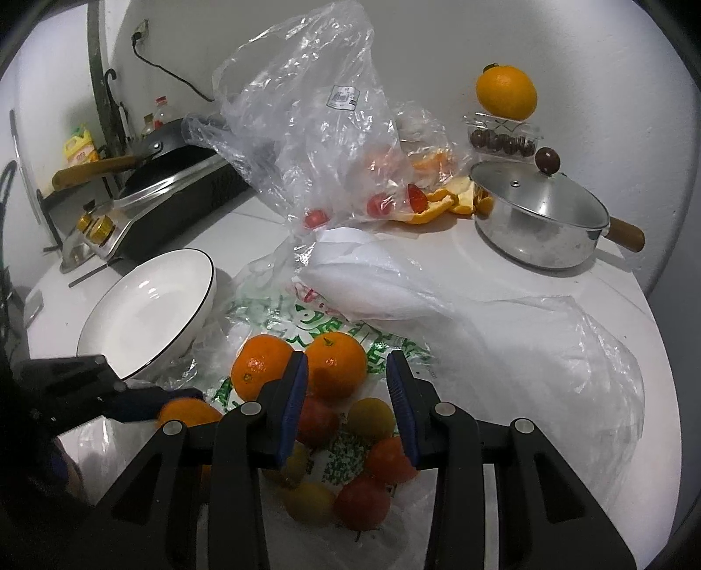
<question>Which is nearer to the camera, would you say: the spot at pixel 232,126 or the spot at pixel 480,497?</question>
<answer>spot at pixel 480,497</answer>
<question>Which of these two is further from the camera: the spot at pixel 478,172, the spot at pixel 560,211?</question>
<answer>spot at pixel 478,172</answer>
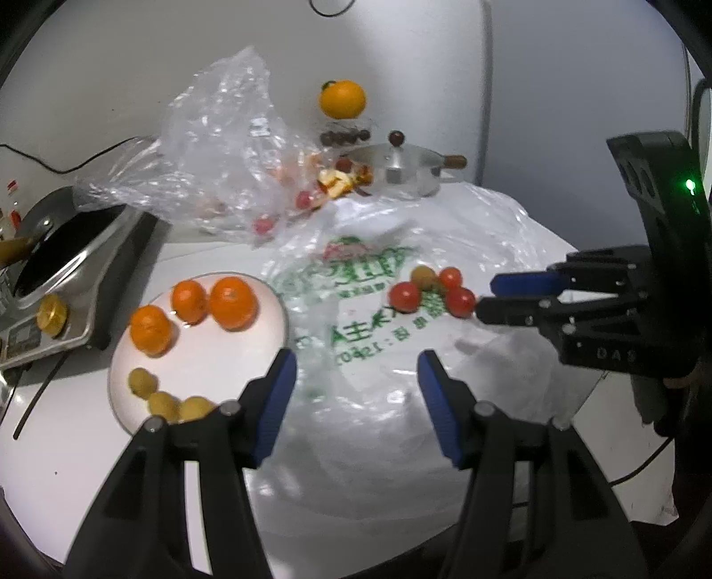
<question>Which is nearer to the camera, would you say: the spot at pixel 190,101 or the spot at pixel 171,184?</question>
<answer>spot at pixel 190,101</answer>
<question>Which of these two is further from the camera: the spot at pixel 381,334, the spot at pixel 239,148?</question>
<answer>spot at pixel 239,148</answer>
